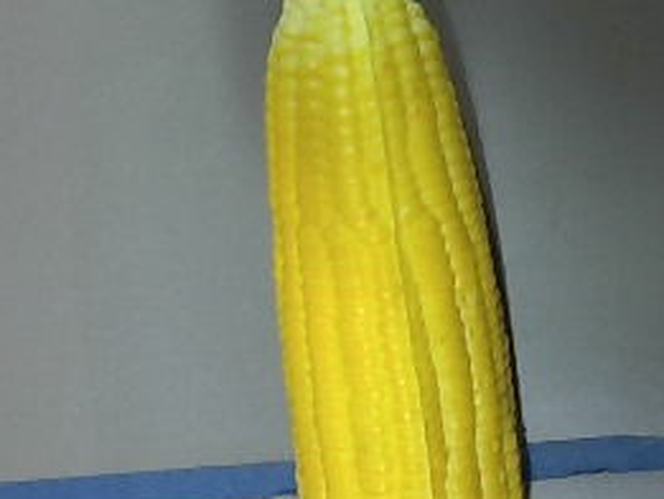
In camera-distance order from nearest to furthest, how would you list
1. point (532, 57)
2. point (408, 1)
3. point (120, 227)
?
point (408, 1) < point (532, 57) < point (120, 227)

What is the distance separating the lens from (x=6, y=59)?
29.3 cm

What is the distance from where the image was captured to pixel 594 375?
29.4 centimetres

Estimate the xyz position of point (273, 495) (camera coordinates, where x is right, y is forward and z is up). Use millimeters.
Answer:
(-14, 315, -62)

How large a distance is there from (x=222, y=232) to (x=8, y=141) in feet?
0.185

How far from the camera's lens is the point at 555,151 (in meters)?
0.280

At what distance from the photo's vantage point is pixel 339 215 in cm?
24.7

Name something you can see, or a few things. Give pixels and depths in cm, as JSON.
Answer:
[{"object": "corn", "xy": [395, 355], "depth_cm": 25.2}]

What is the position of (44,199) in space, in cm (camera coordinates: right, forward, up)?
(-7.0, 30.1, 1.3)

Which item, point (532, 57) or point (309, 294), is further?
point (532, 57)

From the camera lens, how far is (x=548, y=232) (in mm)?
286

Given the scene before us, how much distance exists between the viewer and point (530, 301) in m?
0.292

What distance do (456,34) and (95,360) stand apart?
123 mm

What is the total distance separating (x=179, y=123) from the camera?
29.1cm

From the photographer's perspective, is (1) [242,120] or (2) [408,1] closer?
(2) [408,1]

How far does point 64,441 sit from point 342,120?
0.417ft

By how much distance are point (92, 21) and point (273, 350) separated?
0.301ft

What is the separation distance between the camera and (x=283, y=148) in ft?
0.831
